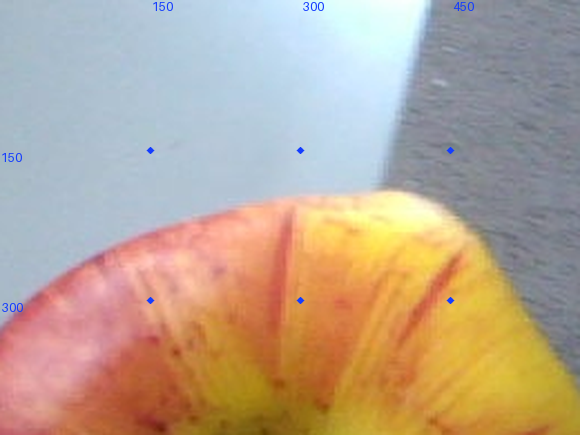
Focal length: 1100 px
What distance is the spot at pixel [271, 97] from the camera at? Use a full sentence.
The range from the camera to the spot at pixel [271, 97] is 1903 millimetres.
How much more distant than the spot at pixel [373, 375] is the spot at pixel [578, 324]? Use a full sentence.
From the camera, the spot at pixel [578, 324] is more distant than the spot at pixel [373, 375] by 447 millimetres.
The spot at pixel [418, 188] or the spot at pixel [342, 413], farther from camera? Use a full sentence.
Of the spot at pixel [418, 188] and the spot at pixel [342, 413], the more distant from the viewpoint is the spot at pixel [418, 188].
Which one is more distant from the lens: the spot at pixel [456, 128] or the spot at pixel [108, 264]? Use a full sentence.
Given the spot at pixel [456, 128] and the spot at pixel [108, 264], the farther one from the lens is the spot at pixel [456, 128].
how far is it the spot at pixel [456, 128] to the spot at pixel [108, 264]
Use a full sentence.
The spot at pixel [456, 128] and the spot at pixel [108, 264] are 554 millimetres apart.
